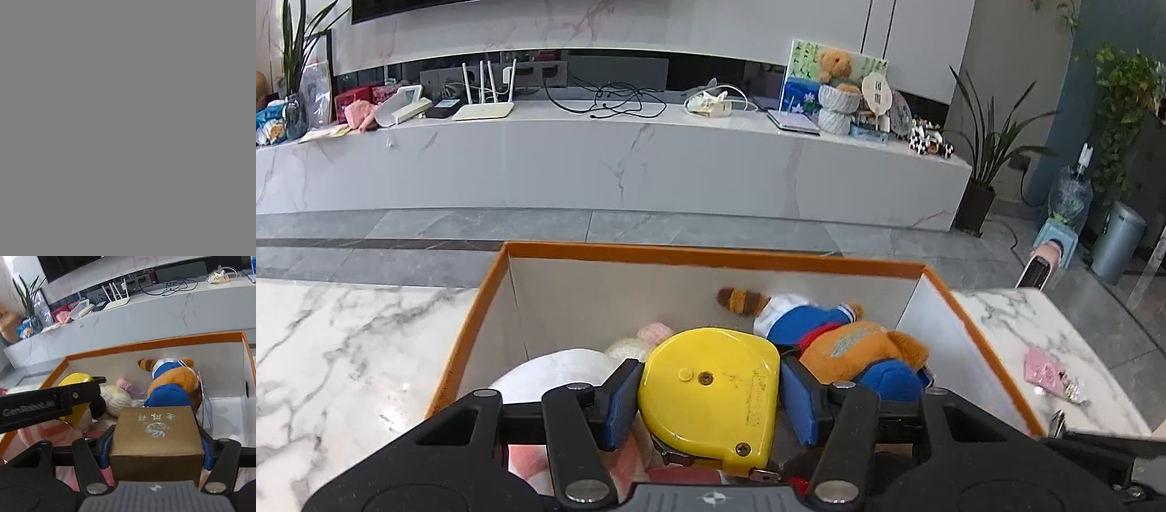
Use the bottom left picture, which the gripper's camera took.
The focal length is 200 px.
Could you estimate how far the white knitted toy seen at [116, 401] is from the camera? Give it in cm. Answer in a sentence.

The white knitted toy seen at [116, 401] lies at roughly 29.0 centimetres from the camera.

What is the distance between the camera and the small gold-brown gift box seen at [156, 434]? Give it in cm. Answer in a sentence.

From the lens, the small gold-brown gift box seen at [156, 434] is about 10.2 centimetres away.

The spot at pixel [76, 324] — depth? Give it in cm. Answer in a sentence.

Looking through the camera, the spot at pixel [76, 324] is about 158.8 centimetres away.

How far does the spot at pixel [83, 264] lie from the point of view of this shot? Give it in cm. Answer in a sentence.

The distance from the camera to the spot at pixel [83, 264] is 138.7 centimetres.

